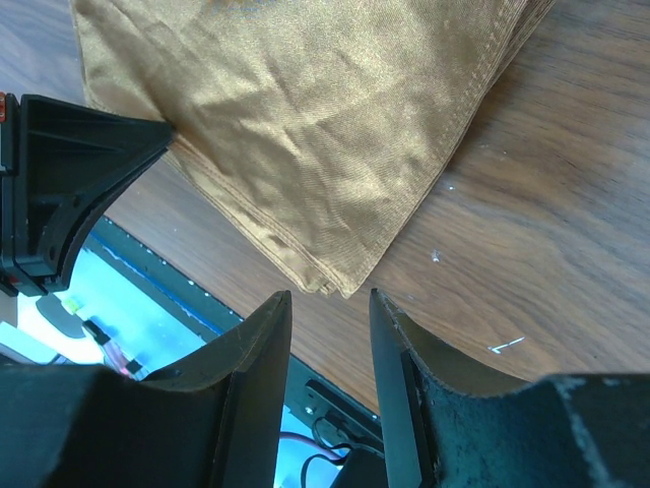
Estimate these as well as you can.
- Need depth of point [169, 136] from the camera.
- Around 26.2 centimeters.
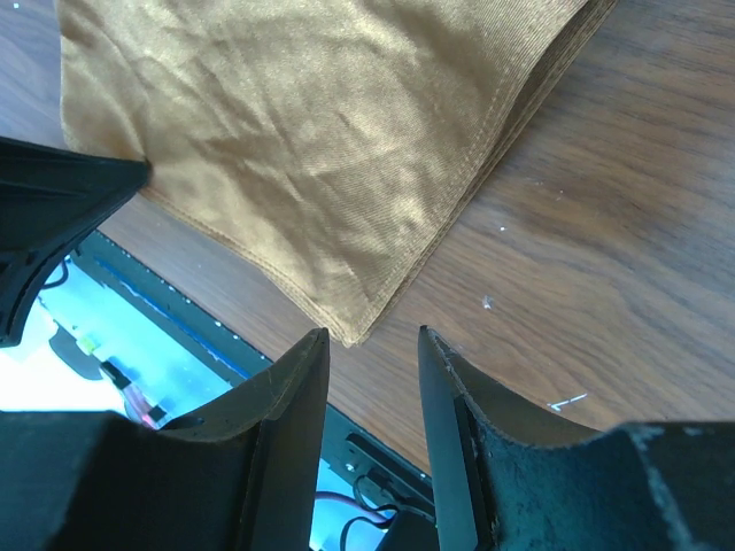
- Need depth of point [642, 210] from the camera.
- Around 14.1 centimeters.
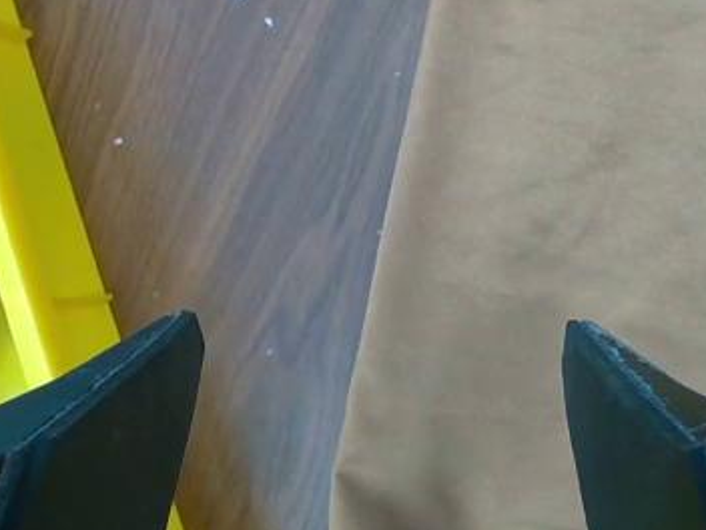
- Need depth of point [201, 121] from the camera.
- Around 33.3 centimeters.
